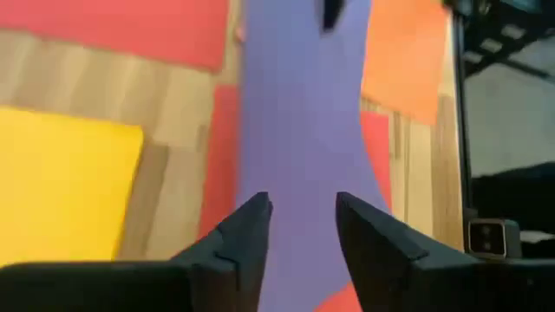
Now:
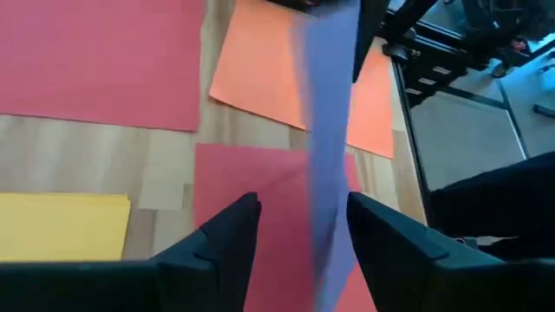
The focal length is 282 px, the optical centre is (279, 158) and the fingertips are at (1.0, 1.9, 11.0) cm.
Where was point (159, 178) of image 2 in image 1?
[176, 116]
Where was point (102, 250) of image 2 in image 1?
[109, 185]
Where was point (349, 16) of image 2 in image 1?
out of view
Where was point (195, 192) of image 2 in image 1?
[210, 135]
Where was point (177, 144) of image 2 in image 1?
[196, 83]
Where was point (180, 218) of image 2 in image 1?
[194, 161]
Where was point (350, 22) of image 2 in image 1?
out of view
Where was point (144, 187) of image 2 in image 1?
[159, 123]
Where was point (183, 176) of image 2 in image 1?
[200, 115]
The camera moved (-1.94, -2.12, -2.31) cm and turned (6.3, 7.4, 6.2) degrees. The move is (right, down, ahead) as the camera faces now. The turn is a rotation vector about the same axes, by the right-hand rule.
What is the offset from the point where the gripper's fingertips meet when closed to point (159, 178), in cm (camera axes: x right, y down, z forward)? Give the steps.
Same point in image 1: (176, 116)
Lens distortion: small
With the camera's turn undone = (176, 116) rotated by (-6.3, -7.4, -6.2) degrees = (131, 160)
Parallax in x = 131 − 159 = -28 px
Pixels from centre = 131 − 279 = -148 px
Depth = (focal length × move right − pixels from centre × move ahead) ÷ parallax = (282 × (-1.94) − (-148) × (-2.31)) ÷ (-28) = (-547.08 − 341.88) ÷ (-28) = -888.96 ÷ (-28) = 31.7 cm
Right of the camera = (x − centre x) × depth ÷ focal length = (159 − 279) × 31.7 ÷ 282 = -13.5 cm
Down from the camera = (y − centre y) × depth ÷ focal length = (178 − 158) × 31.7 ÷ 282 = 2.2 cm
From the fingertips = (right, down, depth) − fingertips = (-13.5, 2.2, 31.7) − (1.0, 1.9, 11.0) = (-14.5, 0.3, 20.7) cm
Between the fingers? no
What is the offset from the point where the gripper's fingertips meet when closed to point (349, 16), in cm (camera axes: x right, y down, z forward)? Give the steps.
Same point in image 1: out of view, so can't triangulate
Depth by eye ≈ 12.8 cm
Right of the camera = (x − centre x) × depth ÷ focal length = (349 − 279) × 12.8 ÷ 282 = 3.2 cm
Down from the camera = (y − centre y) × depth ÷ focal length = (16 − 158) × 12.8 ÷ 282 = -6.4 cm
From the fingertips = (right, down, depth) − fingertips = (3.2, -6.4, 12.8) − (1.0, 1.9, 11.0) = (2.2, -8.3, 1.8) cm
Between the fingers? no
